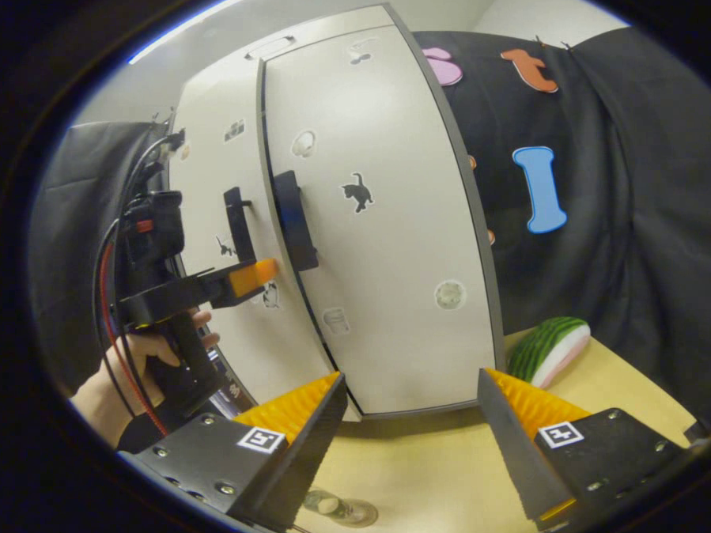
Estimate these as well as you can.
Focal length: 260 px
closest to cam between the surface at (515, 201) and the surface at (395, 138)?
=> surface at (395, 138)
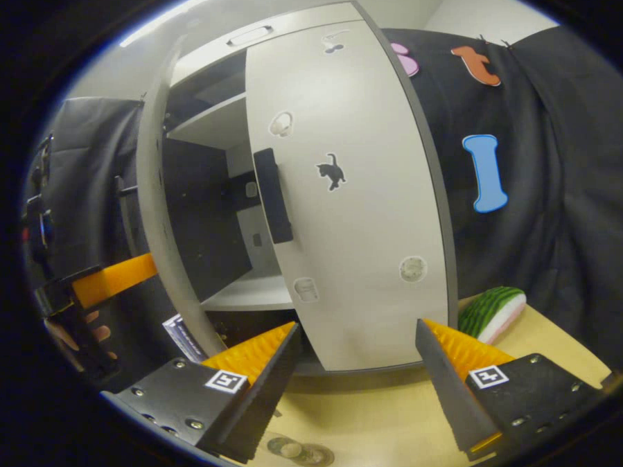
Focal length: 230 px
closest to cam between the surface at (351, 185) and the watermelon-slice toy @ (493, 312)?
=> surface at (351, 185)
